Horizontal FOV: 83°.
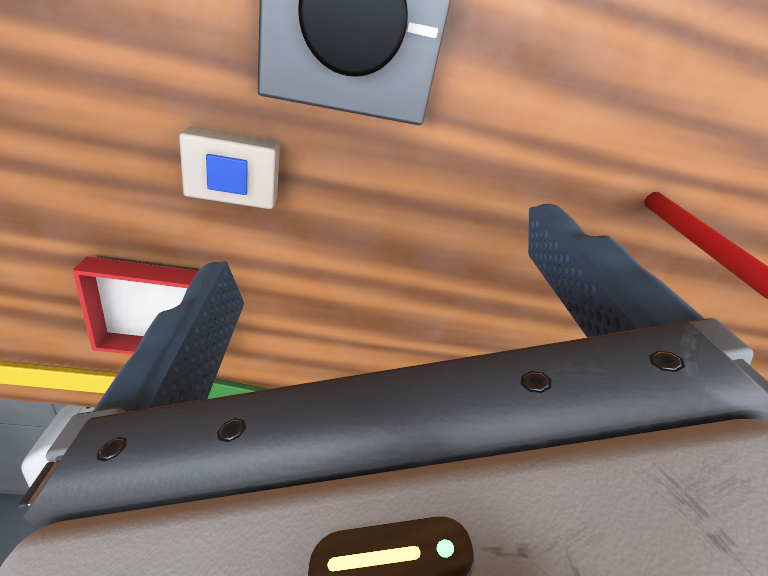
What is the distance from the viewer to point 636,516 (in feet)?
0.164

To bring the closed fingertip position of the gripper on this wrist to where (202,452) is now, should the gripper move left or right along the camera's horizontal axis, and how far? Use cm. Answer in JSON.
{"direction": "left", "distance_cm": 2.7}

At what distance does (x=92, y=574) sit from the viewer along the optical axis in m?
0.055

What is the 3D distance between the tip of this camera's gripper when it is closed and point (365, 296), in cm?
27.1

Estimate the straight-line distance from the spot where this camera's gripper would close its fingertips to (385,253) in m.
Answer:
0.244

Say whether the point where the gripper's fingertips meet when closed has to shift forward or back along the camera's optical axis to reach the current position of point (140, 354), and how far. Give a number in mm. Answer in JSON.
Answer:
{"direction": "back", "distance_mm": 46}

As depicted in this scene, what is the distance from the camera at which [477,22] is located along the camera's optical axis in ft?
1.000

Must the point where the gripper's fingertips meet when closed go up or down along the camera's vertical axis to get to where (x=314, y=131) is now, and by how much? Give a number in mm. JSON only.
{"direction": "up", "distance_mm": 111}

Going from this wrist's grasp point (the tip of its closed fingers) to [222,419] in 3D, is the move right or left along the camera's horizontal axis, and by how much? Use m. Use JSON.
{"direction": "left", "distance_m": 0.026}

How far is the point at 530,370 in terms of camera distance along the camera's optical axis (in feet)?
0.237

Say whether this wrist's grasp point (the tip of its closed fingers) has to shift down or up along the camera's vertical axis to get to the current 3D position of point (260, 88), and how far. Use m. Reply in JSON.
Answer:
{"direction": "up", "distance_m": 0.127}

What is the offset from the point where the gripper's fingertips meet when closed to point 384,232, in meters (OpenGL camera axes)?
(0.002, 0.039, -0.231)

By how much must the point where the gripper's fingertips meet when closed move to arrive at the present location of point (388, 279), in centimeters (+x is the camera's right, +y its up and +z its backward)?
(0.6, -0.3, -25.9)

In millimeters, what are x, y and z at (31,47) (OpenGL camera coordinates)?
(-245, 167, -303)

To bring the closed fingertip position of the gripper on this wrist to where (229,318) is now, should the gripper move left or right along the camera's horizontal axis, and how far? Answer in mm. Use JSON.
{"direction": "left", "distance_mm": 52}

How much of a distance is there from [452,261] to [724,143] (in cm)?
24.2

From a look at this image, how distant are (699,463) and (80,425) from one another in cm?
11.1

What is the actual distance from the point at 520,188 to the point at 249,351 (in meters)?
0.318

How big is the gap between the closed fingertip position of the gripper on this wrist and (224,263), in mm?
57

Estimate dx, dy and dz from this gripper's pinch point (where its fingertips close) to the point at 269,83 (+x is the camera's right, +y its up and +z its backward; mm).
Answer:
(-78, 130, -137)
